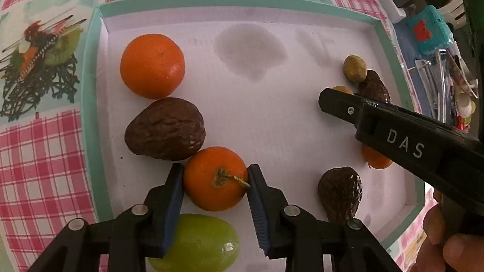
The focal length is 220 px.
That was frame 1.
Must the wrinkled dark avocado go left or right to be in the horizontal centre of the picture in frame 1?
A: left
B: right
B
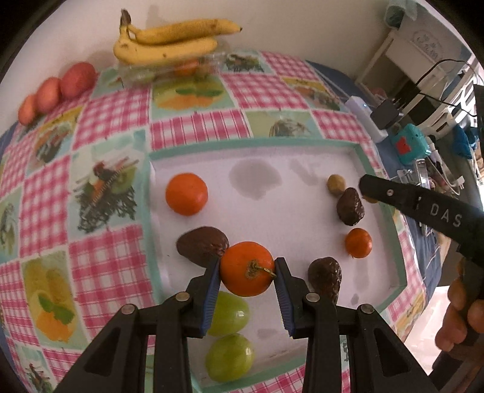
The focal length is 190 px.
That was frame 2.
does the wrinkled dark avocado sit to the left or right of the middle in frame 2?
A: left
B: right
B
